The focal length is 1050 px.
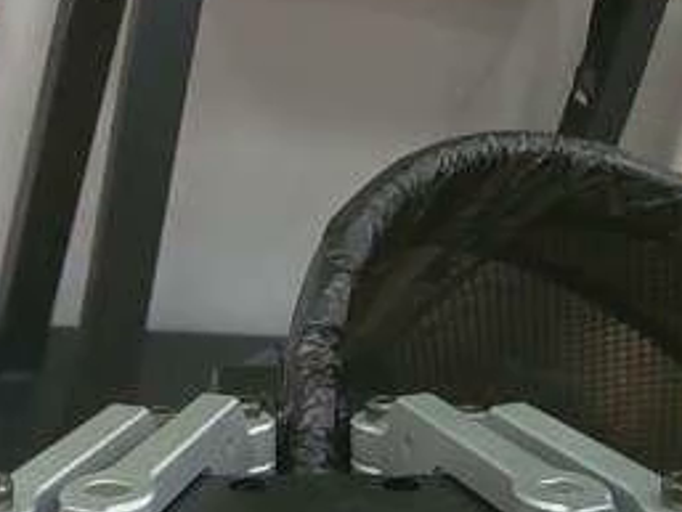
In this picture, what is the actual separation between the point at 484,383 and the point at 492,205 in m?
0.053

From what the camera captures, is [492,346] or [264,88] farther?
[264,88]

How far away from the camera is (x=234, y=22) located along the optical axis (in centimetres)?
94.2

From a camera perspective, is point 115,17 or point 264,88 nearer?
point 115,17

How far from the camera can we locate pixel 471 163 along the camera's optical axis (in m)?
0.250

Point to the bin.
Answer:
[672,372]

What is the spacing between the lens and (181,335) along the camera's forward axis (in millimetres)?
1006

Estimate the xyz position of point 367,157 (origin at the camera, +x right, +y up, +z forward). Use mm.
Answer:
(26, 101, 1070)

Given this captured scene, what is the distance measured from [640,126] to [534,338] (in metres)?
0.878

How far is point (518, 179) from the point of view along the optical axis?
0.864 feet

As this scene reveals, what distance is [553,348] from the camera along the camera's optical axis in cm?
29.7

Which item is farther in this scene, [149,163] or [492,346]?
[149,163]

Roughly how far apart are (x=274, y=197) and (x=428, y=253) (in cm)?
78.3

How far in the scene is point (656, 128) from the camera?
1.093 meters

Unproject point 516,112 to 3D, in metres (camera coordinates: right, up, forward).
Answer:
(0.186, 0.155, 1.130)

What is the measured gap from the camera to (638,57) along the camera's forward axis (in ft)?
3.300

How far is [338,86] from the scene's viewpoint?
3.347 ft

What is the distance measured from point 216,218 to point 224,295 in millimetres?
86
